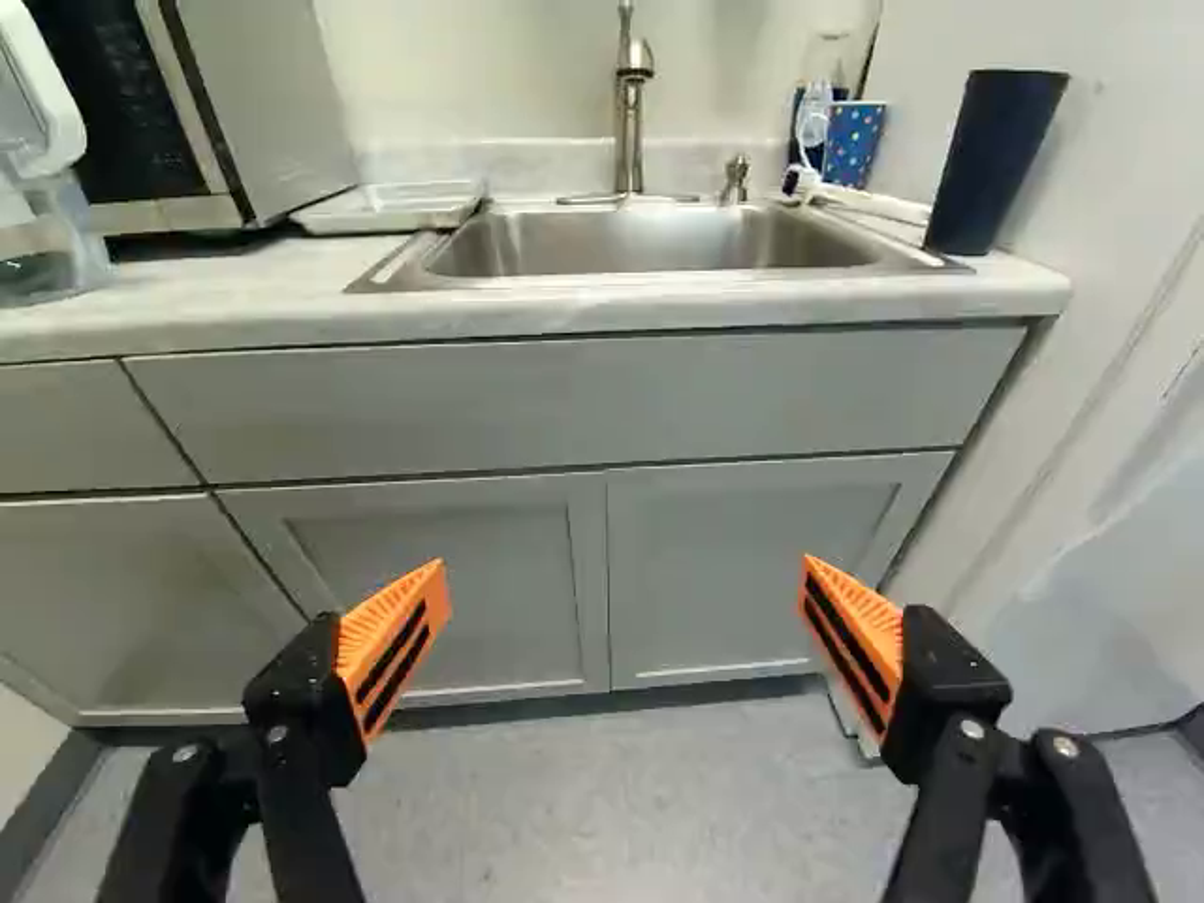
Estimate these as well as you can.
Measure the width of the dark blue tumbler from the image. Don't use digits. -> eight centimetres
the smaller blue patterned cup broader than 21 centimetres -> no
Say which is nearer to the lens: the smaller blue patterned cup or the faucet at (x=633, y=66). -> the faucet
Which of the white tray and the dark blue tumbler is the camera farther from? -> the white tray
